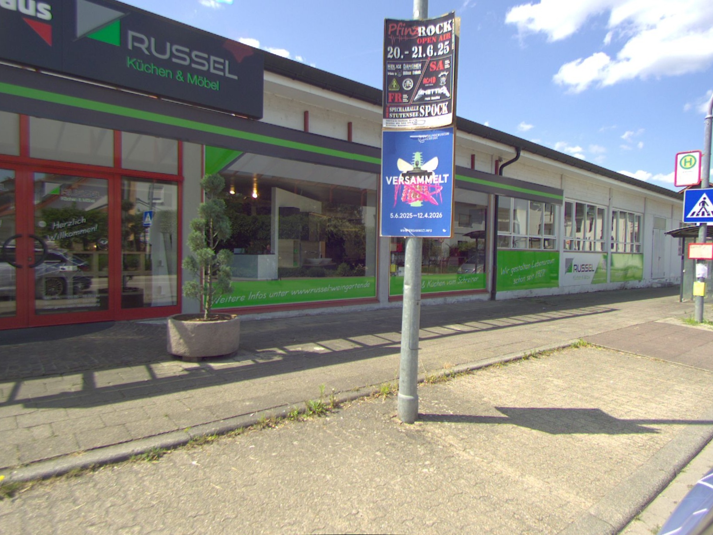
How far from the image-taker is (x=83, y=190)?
6424 millimetres

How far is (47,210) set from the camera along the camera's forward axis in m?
9.80

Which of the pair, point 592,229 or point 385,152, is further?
point 592,229

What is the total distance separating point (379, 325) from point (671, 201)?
2382cm

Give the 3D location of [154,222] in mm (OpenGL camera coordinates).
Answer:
(-3398, 729, -7420)

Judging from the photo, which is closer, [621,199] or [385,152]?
[385,152]

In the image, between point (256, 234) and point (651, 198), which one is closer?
point (256, 234)

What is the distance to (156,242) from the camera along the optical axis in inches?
296

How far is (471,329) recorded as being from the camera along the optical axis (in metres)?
7.63

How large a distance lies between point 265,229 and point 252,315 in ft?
6.86

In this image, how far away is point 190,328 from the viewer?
16.6 feet

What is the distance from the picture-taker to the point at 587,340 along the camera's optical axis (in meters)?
7.16

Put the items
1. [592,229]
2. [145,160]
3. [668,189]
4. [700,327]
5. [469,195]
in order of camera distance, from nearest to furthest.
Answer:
1. [145,160]
2. [700,327]
3. [469,195]
4. [592,229]
5. [668,189]

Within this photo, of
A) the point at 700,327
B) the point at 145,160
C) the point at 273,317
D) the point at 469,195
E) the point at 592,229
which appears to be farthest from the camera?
the point at 592,229

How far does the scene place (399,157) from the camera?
147 inches

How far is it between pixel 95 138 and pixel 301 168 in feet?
11.9

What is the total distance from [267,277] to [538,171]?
407 inches

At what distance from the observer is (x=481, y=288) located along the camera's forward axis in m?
12.9

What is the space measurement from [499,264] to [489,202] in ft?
6.12

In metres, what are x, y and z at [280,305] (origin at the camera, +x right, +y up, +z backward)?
(-1.49, -0.72, -8.67)

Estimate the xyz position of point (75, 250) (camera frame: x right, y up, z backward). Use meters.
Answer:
(-6.33, 0.37, -9.95)

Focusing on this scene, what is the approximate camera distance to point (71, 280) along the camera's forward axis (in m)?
9.90

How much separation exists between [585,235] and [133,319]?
1658 centimetres
